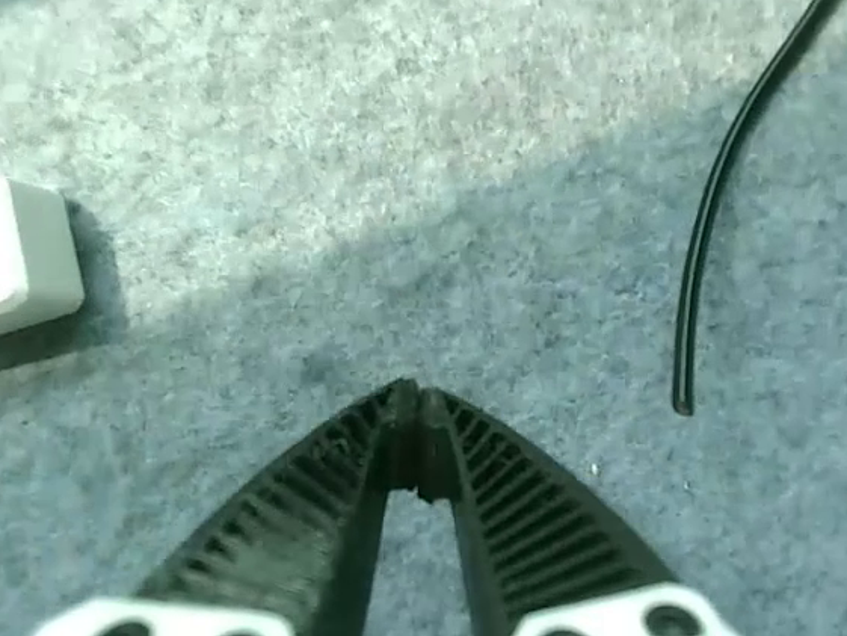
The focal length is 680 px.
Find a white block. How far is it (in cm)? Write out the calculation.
Position in the image: (20, 268)
Opposite edges: (28, 185), (28, 327)
Size in pixels = 327 − 185 = 142 px
Physical size ≈ 3.0 cm
Depth = focal length × physical size ÷ size in pixels = 680 × 3.0 ÷ 142 = 14.4 cm
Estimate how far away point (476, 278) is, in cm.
15.2
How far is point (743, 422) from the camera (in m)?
0.147
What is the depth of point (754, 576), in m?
0.143
